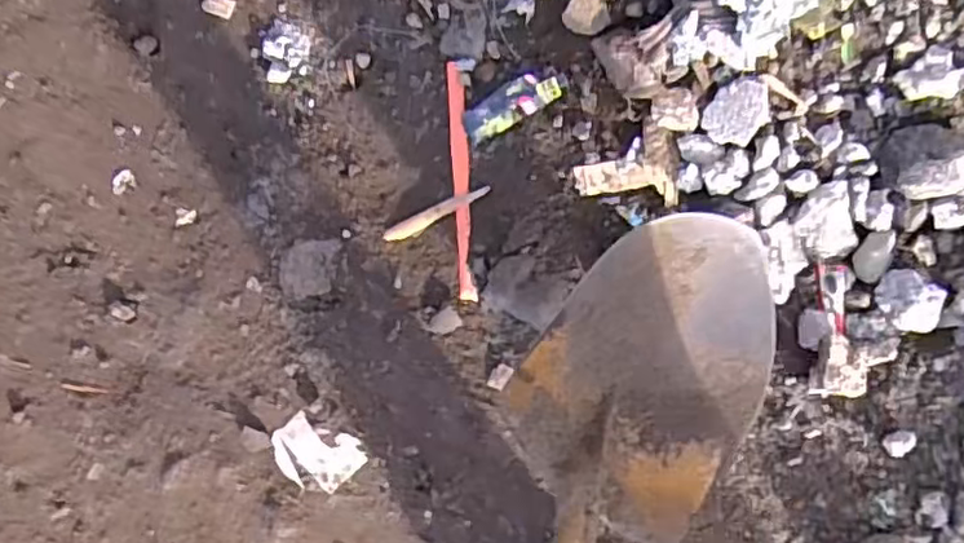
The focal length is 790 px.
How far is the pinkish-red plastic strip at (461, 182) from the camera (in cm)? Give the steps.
Edge pixels: (453, 61), (468, 301)
Physical size ≈ 27.2 cm
Size in pixels = √((468 − 453)² + (301 − 61)²) = 240 px
Distance from the camera = focal length × physical size ÷ size in pixels = 790 × 27.2 ÷ 240 = 89.5 cm
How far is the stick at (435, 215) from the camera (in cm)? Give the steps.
Edge pixels: (383, 240), (491, 187)
Physical size ≈ 13.6 cm
Size in pixels = √((491 − 383)² + (240 − 187)²) = 120 px
Distance from the camera = focal length × physical size ÷ size in pixels = 790 × 13.6 ÷ 120 = 89.5 cm
